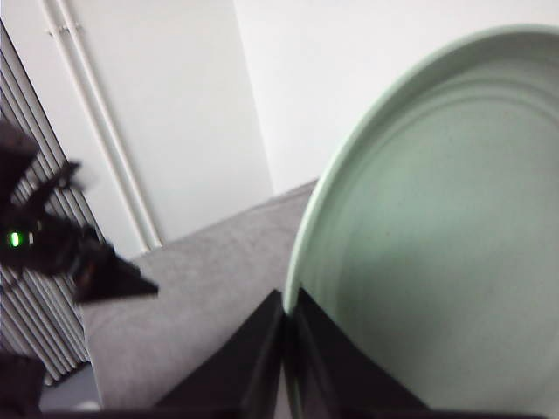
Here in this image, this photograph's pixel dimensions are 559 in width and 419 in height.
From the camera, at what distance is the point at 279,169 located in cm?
162.5

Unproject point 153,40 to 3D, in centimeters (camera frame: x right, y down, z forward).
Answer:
(-45.4, -57.2, 134.9)

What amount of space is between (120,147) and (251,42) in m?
0.607

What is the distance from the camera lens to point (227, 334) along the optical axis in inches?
24.17

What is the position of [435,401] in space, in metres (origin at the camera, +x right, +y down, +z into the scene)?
(0.061, 0.079, 0.162)

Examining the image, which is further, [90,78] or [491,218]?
[90,78]

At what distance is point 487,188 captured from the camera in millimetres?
144

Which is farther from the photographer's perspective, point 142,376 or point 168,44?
point 168,44

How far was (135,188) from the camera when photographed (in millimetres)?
1510

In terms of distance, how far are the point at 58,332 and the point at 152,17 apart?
48.94 inches

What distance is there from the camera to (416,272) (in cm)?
14.6

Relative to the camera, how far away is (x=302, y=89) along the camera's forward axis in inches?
49.86

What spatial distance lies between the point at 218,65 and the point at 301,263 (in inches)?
58.78

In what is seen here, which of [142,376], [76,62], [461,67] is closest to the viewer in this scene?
[461,67]

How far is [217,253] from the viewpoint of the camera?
815mm

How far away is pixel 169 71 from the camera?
4.629 ft

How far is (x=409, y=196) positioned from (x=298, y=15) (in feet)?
3.711

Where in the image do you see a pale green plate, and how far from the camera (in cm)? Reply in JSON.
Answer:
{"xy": [436, 252], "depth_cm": 14.6}
